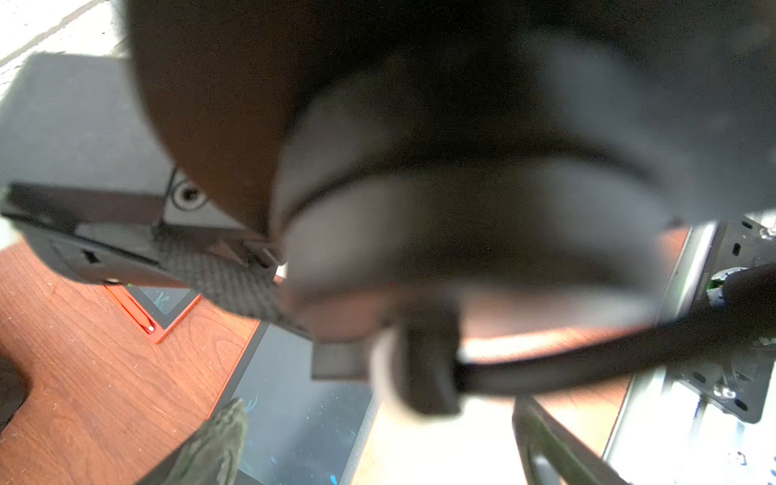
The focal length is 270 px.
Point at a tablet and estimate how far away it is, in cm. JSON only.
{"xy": [311, 420], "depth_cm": 24.5}
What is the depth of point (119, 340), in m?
0.269
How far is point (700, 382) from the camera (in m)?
0.247
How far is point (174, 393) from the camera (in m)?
0.254
